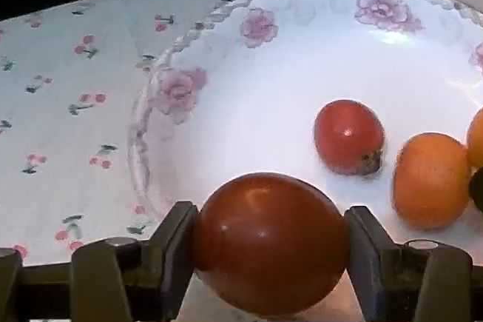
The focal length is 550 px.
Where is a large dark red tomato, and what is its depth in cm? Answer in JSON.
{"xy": [268, 237], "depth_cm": 12.4}
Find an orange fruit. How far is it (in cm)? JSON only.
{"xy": [429, 190], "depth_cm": 18.4}
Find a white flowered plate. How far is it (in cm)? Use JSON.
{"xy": [231, 100], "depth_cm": 24.6}
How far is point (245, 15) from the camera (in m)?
0.261
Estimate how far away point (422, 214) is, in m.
0.186
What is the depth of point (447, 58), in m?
0.257
